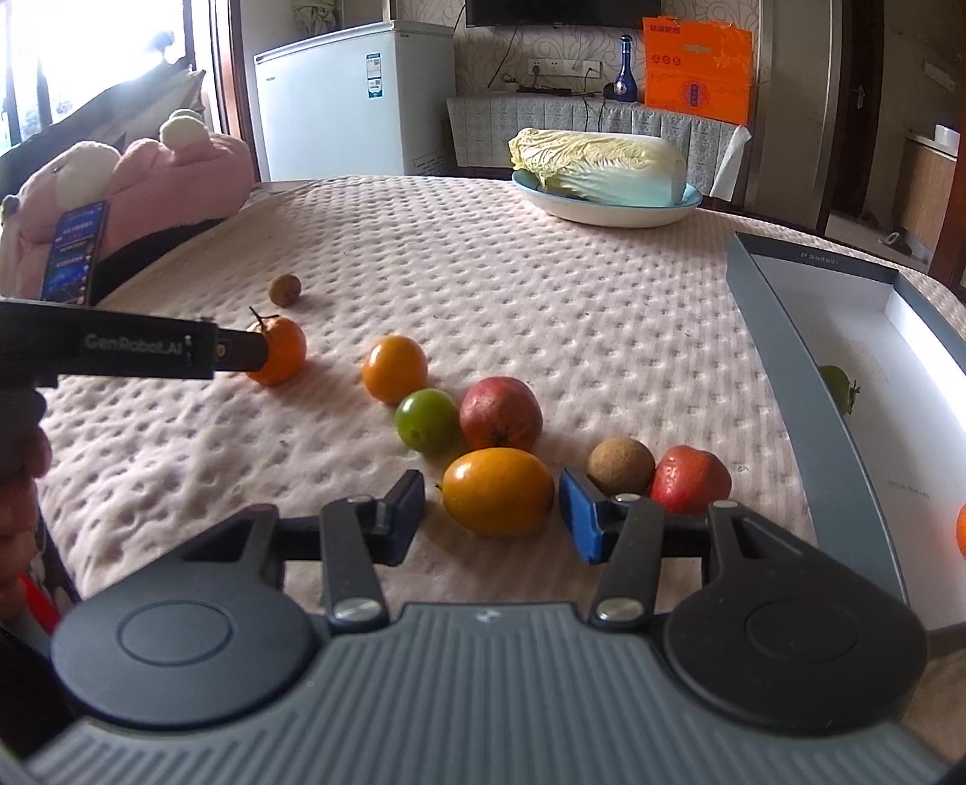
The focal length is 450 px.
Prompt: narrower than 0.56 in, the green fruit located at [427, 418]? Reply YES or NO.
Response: NO

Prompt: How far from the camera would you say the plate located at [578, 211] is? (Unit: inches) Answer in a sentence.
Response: Seen from the camera, the plate located at [578, 211] lies at a depth of 15.2 in.

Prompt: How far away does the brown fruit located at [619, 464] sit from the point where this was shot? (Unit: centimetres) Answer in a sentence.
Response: In camera coordinates, the brown fruit located at [619, 464] has a depth of 15.6 cm.

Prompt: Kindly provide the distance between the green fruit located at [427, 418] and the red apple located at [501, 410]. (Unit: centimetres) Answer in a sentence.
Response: The green fruit located at [427, 418] and the red apple located at [501, 410] sit about 3.1 cm from each other.

